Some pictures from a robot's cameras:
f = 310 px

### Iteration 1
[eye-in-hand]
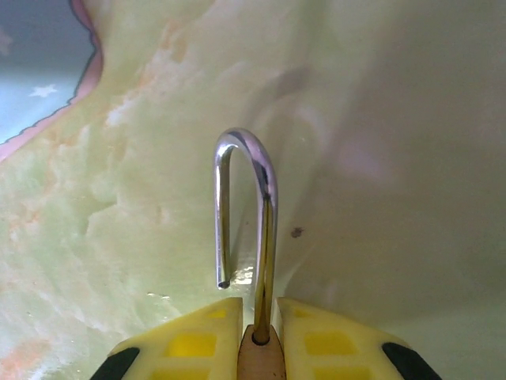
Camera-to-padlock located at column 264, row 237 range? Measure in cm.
~7.3 cm

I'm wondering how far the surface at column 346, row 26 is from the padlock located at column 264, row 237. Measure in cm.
~5.0 cm

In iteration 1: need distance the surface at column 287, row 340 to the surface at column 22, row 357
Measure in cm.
~19.9 cm


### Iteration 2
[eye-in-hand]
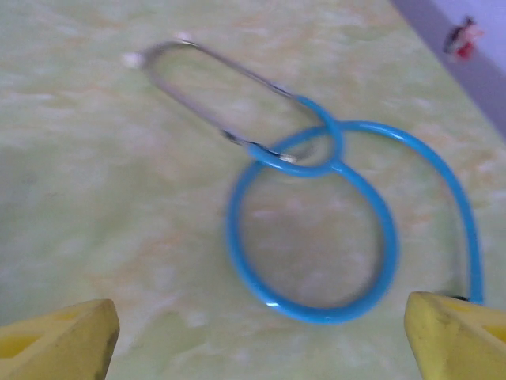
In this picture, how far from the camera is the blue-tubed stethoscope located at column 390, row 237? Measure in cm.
~19.4 cm

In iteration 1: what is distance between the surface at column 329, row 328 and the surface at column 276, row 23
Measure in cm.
~7.2 cm

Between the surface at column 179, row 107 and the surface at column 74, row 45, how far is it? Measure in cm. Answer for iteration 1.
~3.8 cm

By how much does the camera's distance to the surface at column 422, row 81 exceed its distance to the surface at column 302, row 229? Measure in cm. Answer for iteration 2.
~7.0 cm

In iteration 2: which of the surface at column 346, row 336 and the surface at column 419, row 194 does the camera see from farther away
The surface at column 419, row 194

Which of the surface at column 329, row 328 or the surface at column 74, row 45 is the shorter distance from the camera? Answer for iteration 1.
The surface at column 329, row 328

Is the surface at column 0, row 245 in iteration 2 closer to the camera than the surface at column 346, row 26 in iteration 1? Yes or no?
No

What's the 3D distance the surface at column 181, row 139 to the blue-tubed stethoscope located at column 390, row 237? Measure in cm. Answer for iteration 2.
~16.2 cm

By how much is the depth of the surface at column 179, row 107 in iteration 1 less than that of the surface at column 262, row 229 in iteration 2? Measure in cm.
11.5 cm

